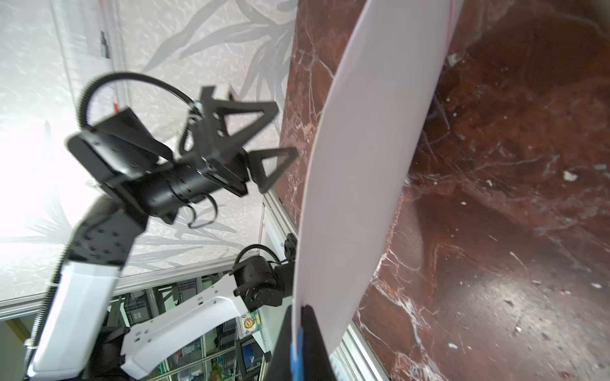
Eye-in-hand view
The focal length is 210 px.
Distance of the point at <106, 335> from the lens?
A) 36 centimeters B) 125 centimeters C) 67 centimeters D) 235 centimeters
A

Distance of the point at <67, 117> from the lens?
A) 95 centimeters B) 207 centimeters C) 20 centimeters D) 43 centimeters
D

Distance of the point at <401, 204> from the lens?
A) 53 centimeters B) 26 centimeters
B

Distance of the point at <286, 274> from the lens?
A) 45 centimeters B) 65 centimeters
A

